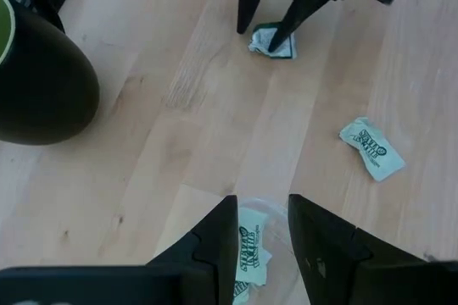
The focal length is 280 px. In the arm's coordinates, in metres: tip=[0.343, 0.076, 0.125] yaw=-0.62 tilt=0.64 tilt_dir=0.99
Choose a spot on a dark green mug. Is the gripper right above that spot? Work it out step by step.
Dark green mug: at (30, 87)
Spot straight below the gripper: (254, 220)
Offset right in the image ≈ -0.153 m
Offset up in the image ≈ 0.086 m
Image right, in the arm's axes = (cos(yaw), sin(yaw)) = (cos(-0.62), sin(-0.62)) = (0.814, -0.581)
Image up, in the arm's axes = (-sin(yaw), cos(yaw)) = (0.581, 0.814)
Move = offset right × image right + offset up × image up = -0.153 × (0.814, -0.581) + 0.086 × (0.581, 0.814) = (-0.075, 0.159) m
Goal = tip + move = (0.343, 0.076) + (-0.075, 0.159) = (0.268, 0.235) m
Distance to move = √((-0.075)² + 0.159²) = 0.176 m
Lined up (within 0.02 m)? 0.176 ≥ 0.02, so no
